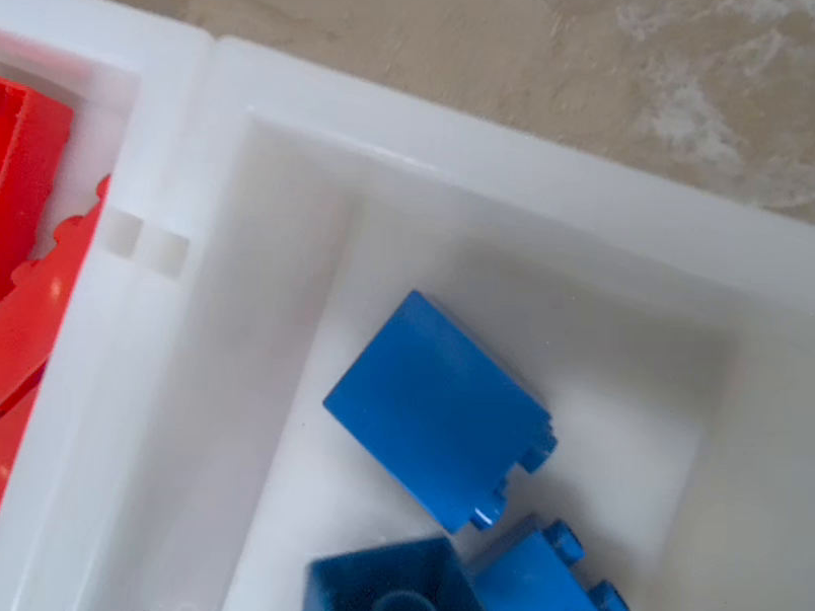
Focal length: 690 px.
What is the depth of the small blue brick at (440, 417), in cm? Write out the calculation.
True size ≈ 3.9 cm
Opposite edges: (366, 347), (506, 479)
Apparent size = √((506 - 366)² + (479 - 347)²) = 192 px
Distance from the camera = focal length × true size / apparent size = 690 × 3.9 / 192 = 14.0 cm
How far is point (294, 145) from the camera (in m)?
0.120
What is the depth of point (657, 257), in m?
0.098
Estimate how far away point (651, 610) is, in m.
0.161
